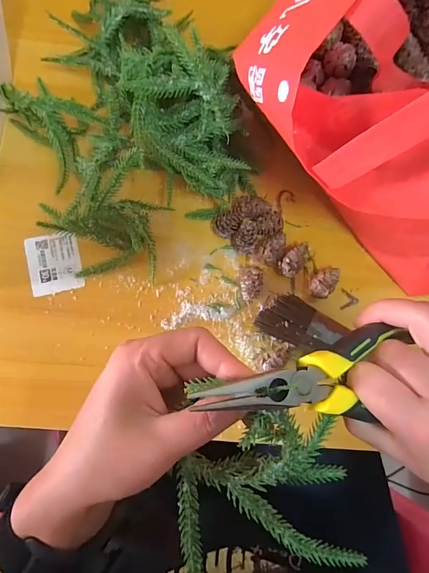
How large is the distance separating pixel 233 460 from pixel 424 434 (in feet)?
0.315

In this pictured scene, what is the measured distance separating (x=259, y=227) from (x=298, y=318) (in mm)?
96

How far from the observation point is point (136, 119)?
31.9 cm

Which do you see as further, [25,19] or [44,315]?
[25,19]

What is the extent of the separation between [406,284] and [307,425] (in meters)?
0.240

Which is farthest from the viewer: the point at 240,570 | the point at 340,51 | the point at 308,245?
the point at 308,245

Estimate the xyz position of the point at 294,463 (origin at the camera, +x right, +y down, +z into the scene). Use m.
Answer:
(0.040, 0.090, 0.183)

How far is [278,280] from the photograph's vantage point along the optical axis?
376 mm

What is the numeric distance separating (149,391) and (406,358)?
5.22 inches

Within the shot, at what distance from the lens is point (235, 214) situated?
36.0 centimetres

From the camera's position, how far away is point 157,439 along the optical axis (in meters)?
0.170

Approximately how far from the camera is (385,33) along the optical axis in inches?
8.85

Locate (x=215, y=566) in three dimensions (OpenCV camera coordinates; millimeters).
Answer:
(0, 213, 270)

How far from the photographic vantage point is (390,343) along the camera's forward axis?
0.654 ft

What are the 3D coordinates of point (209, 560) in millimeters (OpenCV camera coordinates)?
(-4, 212, 275)

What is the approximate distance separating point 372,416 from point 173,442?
10.0 centimetres

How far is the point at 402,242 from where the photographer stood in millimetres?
342

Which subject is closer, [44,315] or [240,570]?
[240,570]

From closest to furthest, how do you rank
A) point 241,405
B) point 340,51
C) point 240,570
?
point 241,405 < point 240,570 < point 340,51

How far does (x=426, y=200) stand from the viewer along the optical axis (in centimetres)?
26.6

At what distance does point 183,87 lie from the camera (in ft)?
1.035

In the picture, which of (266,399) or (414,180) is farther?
(414,180)

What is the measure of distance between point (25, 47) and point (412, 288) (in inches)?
18.84
